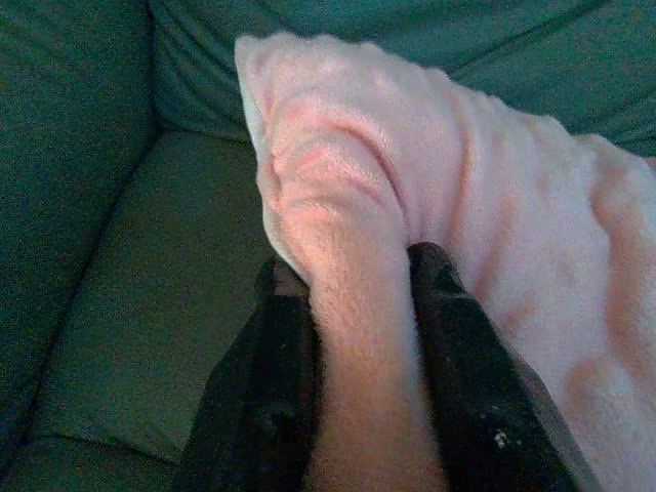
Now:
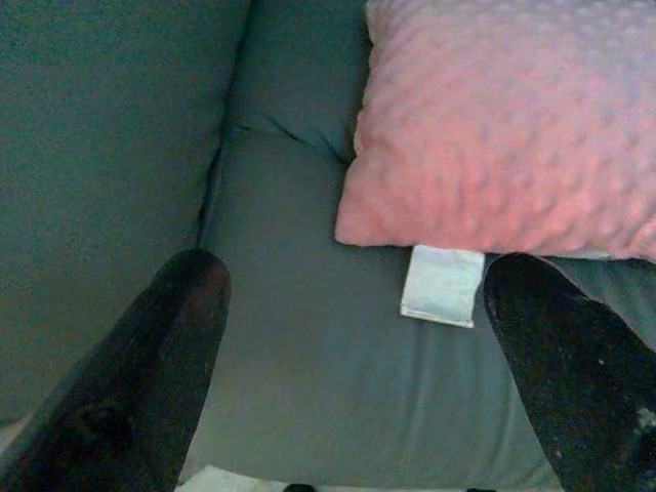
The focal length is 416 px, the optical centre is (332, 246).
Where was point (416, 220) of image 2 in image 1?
out of view
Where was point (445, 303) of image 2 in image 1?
out of view
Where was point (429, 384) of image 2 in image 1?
out of view
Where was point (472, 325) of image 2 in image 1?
out of view
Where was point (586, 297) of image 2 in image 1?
on the gripper
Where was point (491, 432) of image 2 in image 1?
out of view
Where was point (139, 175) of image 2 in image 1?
out of view
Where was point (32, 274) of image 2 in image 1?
out of view
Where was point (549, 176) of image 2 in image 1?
out of view
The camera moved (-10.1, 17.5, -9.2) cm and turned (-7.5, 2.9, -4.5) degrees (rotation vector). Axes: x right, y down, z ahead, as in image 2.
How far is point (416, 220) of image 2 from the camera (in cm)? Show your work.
Match in image 1: out of view, so can't triangulate
Estimated depth ≈ 25.7 cm
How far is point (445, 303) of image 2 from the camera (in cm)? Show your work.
Match in image 1: out of view, so can't triangulate
Estimated depth ≈ 25.9 cm
